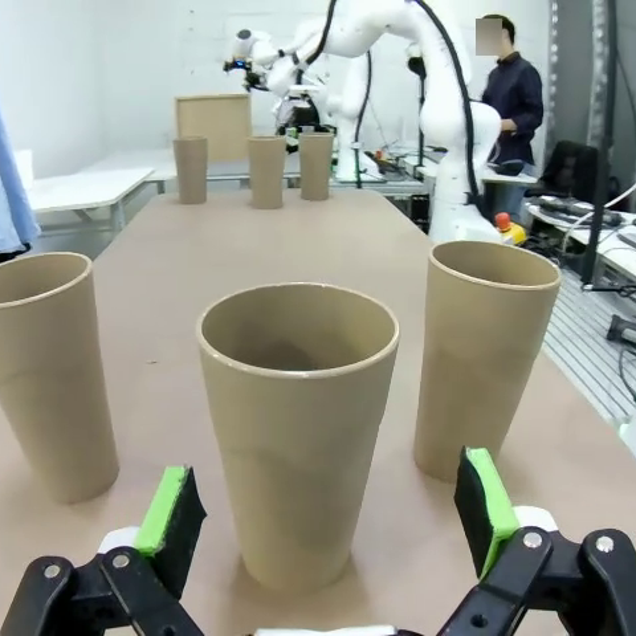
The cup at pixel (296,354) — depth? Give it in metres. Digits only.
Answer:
0.253
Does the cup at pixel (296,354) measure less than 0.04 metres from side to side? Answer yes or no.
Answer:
no
